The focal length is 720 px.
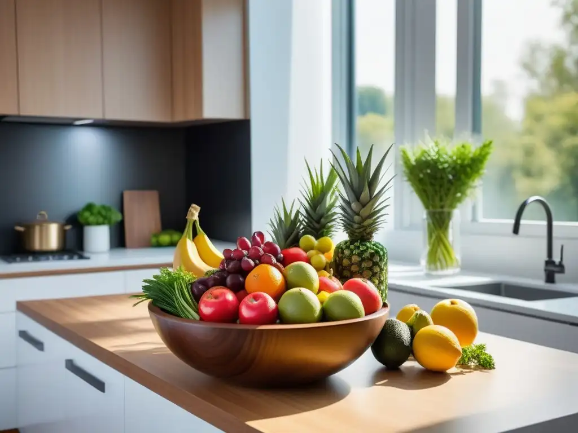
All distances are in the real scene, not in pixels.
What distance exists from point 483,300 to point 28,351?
1.47 meters

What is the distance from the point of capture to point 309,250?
1.78 meters

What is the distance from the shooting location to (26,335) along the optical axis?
6.95 ft

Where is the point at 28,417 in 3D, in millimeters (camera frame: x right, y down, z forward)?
(-778, 601, 2156)

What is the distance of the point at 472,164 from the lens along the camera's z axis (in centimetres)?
305

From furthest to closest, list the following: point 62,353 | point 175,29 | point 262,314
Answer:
point 175,29, point 62,353, point 262,314

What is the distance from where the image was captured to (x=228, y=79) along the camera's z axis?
12.7 feet

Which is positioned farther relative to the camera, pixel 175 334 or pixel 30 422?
pixel 30 422

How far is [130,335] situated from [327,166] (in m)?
2.93

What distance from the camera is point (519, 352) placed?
1.55 m

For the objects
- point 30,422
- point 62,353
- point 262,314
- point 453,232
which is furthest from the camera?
point 453,232

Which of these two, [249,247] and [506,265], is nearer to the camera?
[249,247]

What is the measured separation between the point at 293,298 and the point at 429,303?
1.57 meters

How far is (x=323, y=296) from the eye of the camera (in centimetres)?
132

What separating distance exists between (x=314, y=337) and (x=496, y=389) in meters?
0.34

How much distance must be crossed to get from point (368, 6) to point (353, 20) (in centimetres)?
16

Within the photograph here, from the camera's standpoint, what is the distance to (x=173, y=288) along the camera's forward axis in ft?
4.33

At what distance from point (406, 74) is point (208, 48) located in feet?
3.49

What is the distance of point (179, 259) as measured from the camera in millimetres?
1886

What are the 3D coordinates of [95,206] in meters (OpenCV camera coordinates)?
(-1.10, -0.06, 4.10)

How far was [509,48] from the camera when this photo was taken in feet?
11.0

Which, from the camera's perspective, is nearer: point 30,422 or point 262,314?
point 262,314

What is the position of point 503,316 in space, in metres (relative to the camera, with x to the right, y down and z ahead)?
(0.71, 0.33, 2.38)
